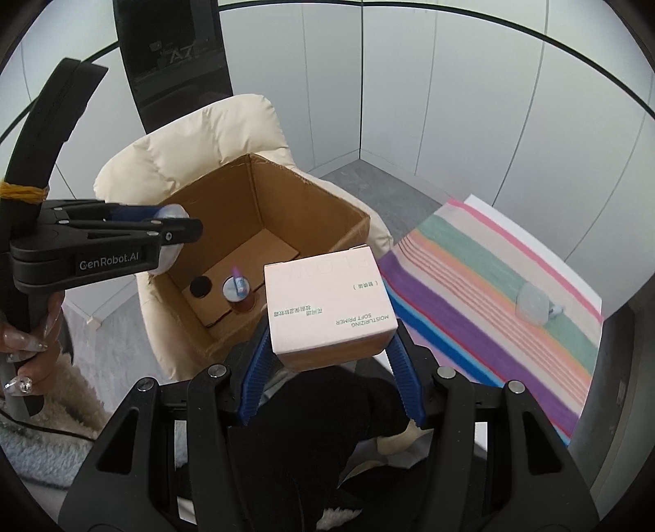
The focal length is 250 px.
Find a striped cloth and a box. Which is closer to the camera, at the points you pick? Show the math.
Striped cloth: at (455, 276), depth ≈ 47.3 cm
Box: at (330, 313), depth ≈ 9.8 cm
Depths: 9.8 < 47.3
Closer to the camera: box
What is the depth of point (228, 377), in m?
0.072
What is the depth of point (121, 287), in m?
0.915
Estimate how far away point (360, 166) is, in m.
1.529
